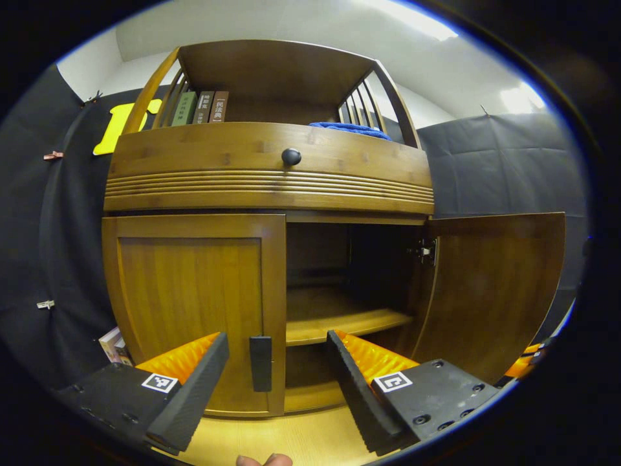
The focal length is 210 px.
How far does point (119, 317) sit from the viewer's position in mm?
191

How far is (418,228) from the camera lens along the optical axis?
0.357 m

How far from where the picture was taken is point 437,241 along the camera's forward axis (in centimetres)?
31.1

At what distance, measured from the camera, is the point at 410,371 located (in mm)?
71

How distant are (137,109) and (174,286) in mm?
379

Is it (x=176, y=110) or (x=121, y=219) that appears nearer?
(x=121, y=219)

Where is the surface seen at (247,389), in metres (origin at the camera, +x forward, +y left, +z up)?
(0.267, 0.100, -0.331)

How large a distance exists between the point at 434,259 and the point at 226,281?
13.23 inches

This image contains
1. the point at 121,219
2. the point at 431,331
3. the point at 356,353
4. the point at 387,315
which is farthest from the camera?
the point at 387,315

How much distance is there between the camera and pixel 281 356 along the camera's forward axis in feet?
0.934

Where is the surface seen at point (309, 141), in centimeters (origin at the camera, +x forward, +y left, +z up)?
(28.4, -0.3, 15.6)

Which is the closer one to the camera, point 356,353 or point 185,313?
point 356,353

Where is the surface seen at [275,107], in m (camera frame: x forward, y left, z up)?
(0.647, 0.108, 0.542)

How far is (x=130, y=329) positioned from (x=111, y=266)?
4.77 inches

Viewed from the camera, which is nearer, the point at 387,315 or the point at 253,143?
the point at 253,143

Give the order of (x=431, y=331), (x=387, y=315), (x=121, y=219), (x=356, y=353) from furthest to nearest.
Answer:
1. (x=387, y=315)
2. (x=431, y=331)
3. (x=121, y=219)
4. (x=356, y=353)

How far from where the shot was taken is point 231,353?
25.9 cm

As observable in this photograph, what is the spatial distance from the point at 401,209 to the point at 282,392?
0.440m

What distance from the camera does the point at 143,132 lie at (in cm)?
20.6

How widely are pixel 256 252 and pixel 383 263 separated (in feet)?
1.068

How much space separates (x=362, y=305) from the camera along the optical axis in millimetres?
443

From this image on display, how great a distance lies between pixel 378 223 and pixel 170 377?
13.05 inches

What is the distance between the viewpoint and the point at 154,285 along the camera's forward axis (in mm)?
221
